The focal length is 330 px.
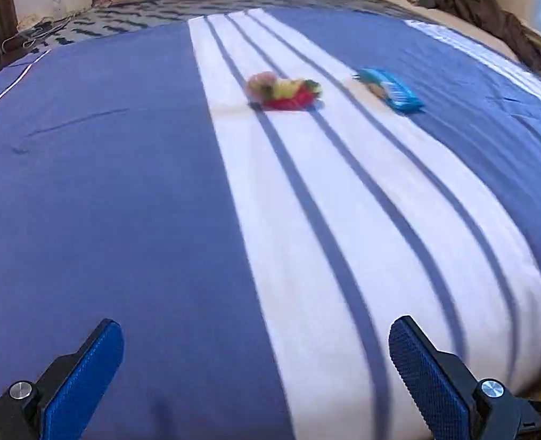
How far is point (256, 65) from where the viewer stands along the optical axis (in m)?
0.420

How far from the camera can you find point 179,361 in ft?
0.474

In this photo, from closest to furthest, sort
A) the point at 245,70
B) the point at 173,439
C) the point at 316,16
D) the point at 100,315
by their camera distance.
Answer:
1. the point at 173,439
2. the point at 100,315
3. the point at 245,70
4. the point at 316,16

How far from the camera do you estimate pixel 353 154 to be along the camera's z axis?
0.857 ft

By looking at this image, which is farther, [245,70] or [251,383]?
[245,70]

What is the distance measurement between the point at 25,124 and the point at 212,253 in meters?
0.346

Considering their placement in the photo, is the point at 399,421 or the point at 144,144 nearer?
the point at 399,421

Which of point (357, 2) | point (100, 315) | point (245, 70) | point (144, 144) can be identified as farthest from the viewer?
point (357, 2)

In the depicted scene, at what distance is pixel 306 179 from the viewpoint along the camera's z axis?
23.8cm

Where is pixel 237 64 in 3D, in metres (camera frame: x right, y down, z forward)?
(-0.045, -0.219, 0.425)

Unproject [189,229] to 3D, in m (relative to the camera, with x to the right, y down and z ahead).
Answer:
(-0.050, 0.006, 0.201)

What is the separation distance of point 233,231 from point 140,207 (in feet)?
0.234

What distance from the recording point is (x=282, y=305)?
0.165 metres

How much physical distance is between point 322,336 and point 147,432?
0.100 metres

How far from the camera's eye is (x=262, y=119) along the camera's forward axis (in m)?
0.304

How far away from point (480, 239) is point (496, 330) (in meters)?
0.064

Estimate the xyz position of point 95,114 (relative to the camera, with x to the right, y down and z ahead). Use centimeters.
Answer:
(-19.9, -12.2, 32.4)

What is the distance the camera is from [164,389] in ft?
0.447

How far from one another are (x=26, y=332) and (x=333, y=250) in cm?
19.0

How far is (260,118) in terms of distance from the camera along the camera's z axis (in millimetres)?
304

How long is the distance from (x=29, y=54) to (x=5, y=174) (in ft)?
2.344

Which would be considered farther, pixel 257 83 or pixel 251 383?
pixel 257 83

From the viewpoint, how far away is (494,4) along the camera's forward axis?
2.971ft
